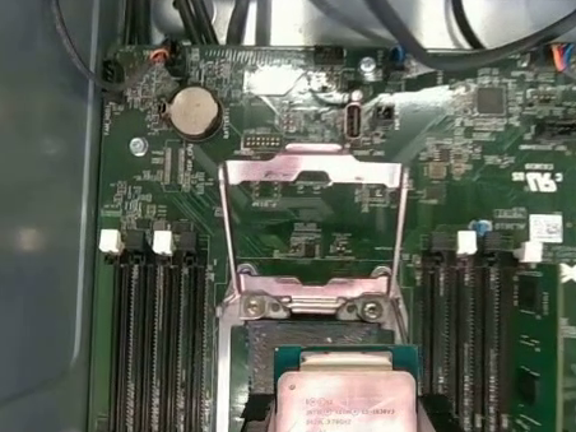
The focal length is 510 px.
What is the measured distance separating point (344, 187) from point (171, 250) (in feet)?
0.24

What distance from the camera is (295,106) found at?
212 mm

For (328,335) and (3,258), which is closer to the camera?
(3,258)

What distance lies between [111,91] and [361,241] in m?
0.12

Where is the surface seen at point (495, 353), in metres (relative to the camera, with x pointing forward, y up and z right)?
(0.194, -0.054, 0.082)

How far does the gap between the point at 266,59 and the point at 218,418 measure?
0.15 m

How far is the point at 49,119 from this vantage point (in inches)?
7.13

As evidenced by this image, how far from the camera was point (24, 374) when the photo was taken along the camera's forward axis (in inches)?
6.71

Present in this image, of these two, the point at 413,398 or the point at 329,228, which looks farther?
the point at 329,228

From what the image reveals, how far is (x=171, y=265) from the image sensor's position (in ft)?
0.67

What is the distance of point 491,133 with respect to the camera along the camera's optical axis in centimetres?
20.5

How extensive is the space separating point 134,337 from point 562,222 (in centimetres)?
18.0

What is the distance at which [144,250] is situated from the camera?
0.650 feet

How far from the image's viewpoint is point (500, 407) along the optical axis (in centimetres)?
19.2

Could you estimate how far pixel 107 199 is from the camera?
8.42 inches

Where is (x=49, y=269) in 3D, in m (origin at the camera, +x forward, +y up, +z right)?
(0.184, -0.019, -0.085)
